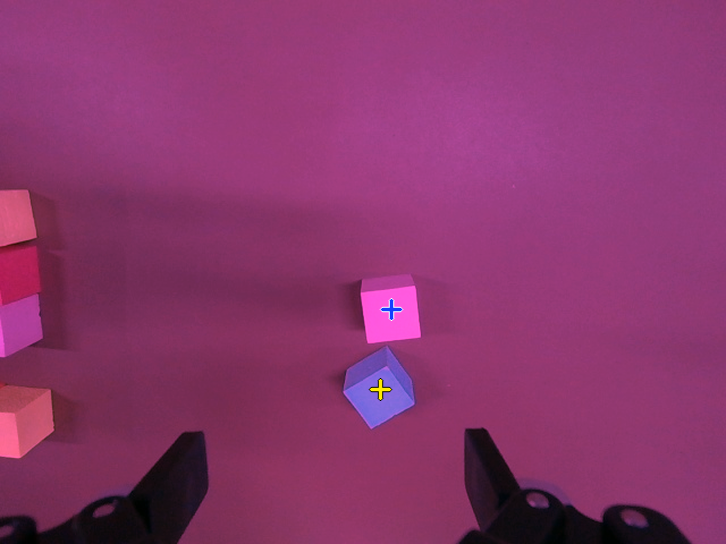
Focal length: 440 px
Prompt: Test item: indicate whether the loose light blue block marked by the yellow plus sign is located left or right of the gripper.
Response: Right

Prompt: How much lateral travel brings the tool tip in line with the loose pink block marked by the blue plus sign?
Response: Right 4 centimeters

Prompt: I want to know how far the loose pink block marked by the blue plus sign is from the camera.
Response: 48 centimeters

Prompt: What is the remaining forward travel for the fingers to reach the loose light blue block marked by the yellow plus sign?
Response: 33 centimeters

